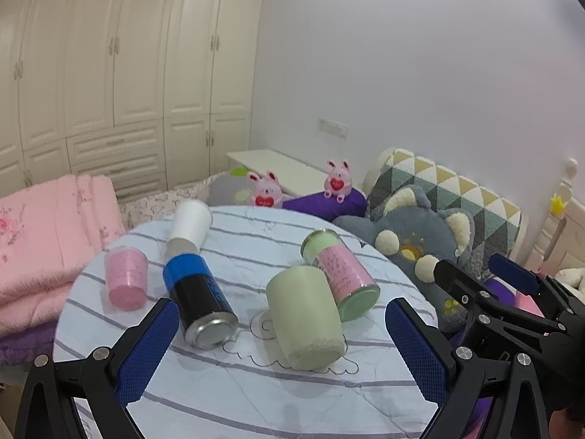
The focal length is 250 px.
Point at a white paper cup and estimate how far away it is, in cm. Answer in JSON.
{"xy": [192, 218], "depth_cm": 38.7}
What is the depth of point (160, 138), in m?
1.687
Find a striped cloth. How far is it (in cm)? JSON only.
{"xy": [226, 415], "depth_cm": 18.9}
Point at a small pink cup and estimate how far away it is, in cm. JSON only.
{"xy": [125, 264], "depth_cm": 27.7}
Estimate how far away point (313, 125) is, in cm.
153.5
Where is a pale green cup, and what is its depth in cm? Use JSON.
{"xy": [305, 315], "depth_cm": 24.3}
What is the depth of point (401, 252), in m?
0.794
